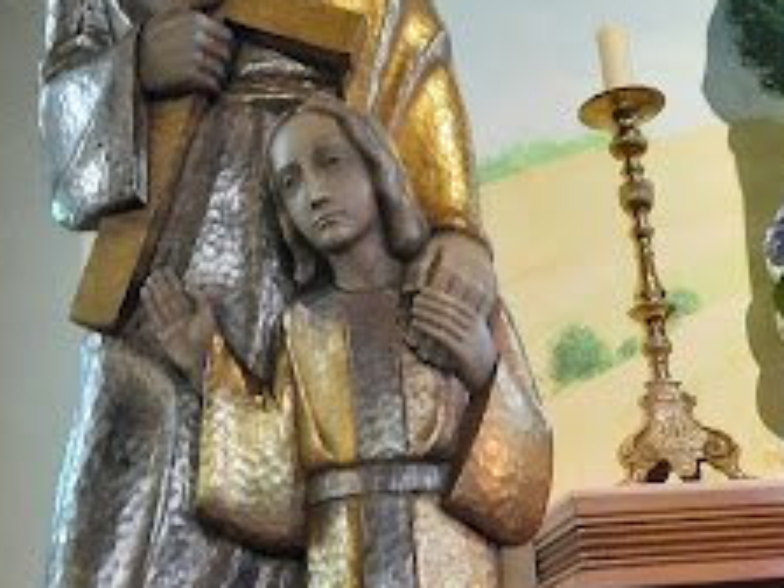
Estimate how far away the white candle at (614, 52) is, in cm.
184.7
